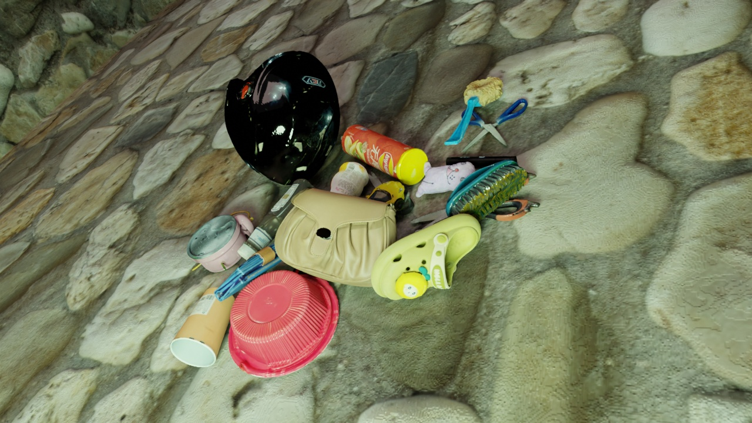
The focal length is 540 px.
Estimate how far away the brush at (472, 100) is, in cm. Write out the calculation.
Opposite edges: (501, 80), (444, 143)
Physical size parallel to the image plane ≈ 16.6 cm
Size in the image = √((501 - 444)² + (143 - 80)²) = 85 px
Distance from the camera = focal length · physical size / size in the image = 540 · 16.6 / 85 = 105.5 cm
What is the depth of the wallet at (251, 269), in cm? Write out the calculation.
Opposite edges: (214, 294), (275, 252)
Physical size parallel to the image plane ≈ 13.0 cm
Size in the image = √((275 - 214)² + (294 - 252)²) = 74 px
Distance from the camera = focal length · physical size / size in the image = 540 · 13.0 / 74 = 94.9 cm
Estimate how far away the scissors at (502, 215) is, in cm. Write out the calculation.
Opposite edges: (412, 224), (536, 175)
Physical size parallel to the image plane ≈ 22.2 cm
Size in the image = √((536 - 412)² + (224 - 175)²) = 133 px
Distance from the camera = focal length · physical size / size in the image = 540 · 22.2 / 133 = 90.1 cm
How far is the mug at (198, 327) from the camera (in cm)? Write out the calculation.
Opposite edges: (216, 288), (179, 360)
Physical size parallel to the image plane ≈ 14.0 cm
Size in the image = √((216 - 179)² + (360 - 288)²) = 81 px
Distance from the camera = focal length · physical size / size in the image = 540 · 14.0 / 81 = 93.3 cm
